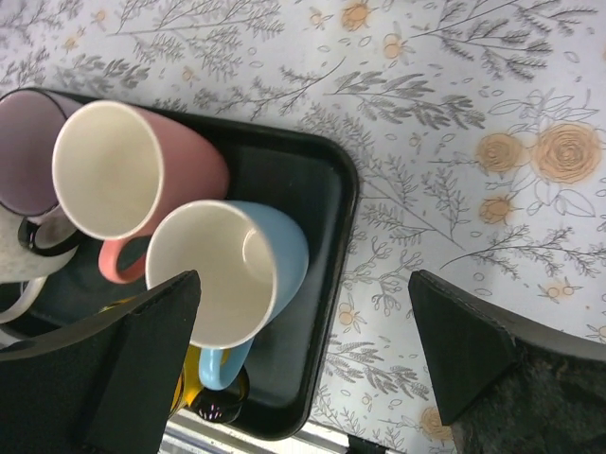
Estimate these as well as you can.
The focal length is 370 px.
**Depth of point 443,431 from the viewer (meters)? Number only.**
0.277

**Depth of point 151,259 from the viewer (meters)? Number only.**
0.214

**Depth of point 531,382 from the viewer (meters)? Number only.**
0.069

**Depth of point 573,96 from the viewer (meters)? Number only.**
0.237

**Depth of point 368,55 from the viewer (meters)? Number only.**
0.270

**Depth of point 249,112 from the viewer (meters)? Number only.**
0.300

